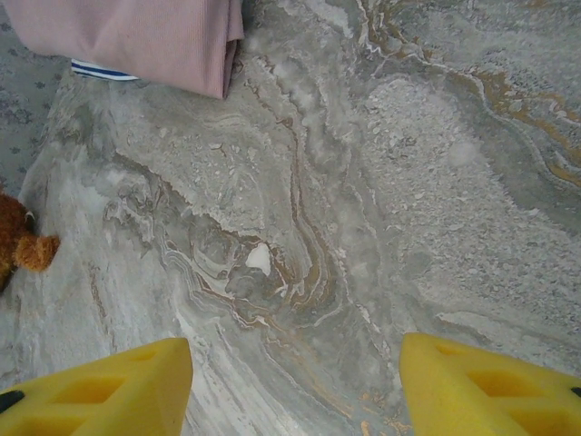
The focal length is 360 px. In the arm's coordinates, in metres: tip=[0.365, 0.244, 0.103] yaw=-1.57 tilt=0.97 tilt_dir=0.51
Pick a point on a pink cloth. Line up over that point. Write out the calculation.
Pink cloth: pixel (176, 43)
Spot straight below the gripper: (406, 350)
Offset right in the image ≈ -0.127 m
Offset up in the image ≈ 0.219 m
Image right, in the arm's axes = (cos(yaw), sin(yaw)) = (cos(-1.57), sin(-1.57)) = (0.001, -1.000)
Image up, in the arm's axes = (-sin(yaw), cos(yaw)) = (1.000, 0.001)
Move = offset right × image right + offset up × image up = -0.127 × (0.001, -1.000) + 0.219 × (1.000, 0.001) = (0.219, 0.127) m
New position = tip + move = (0.365, 0.244) + (0.219, 0.127) = (0.584, 0.371) m
Length of the move = √(0.219² + 0.127²) = 0.253 m
Lined up to begin with (within 0.02 m)? 0.253 ≥ 0.02, so no
